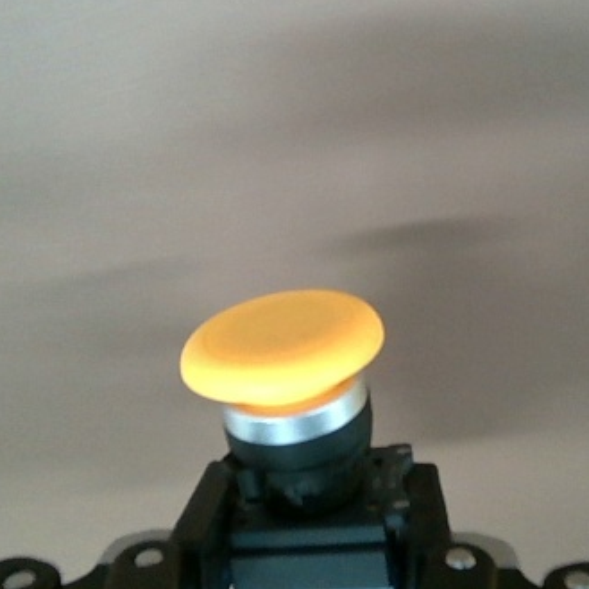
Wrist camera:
[INFO] the yellow button seen at (273, 353) width, estimated: 0.038 m
[INFO] the yellow button seen at (273, 353) distance from viewpoint: 0.124 m
